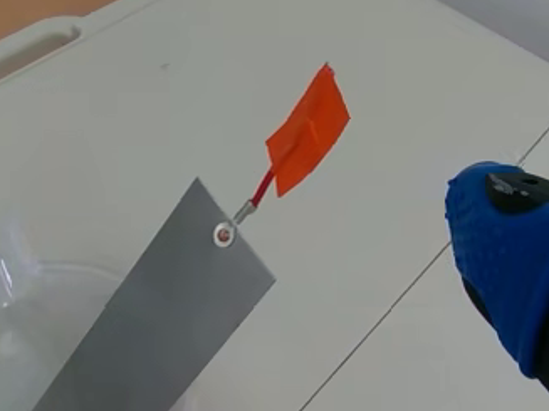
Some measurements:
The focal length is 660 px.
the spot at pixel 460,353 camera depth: 33.5 cm
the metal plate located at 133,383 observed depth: 21.3 cm
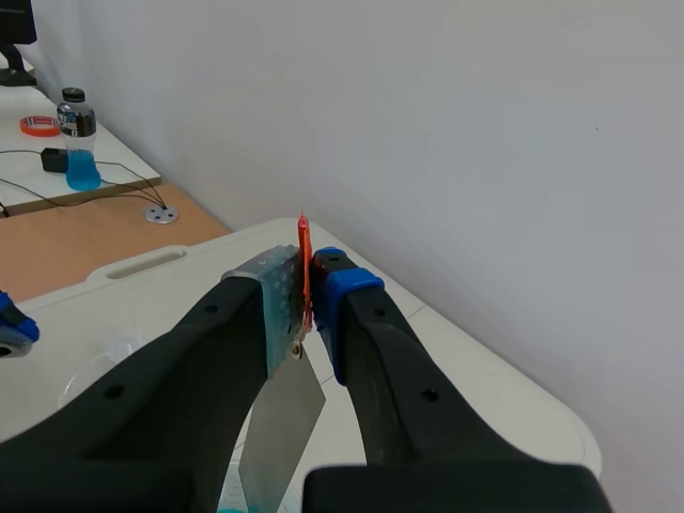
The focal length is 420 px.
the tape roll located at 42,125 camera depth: 111.9 cm
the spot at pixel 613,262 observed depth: 51.2 cm
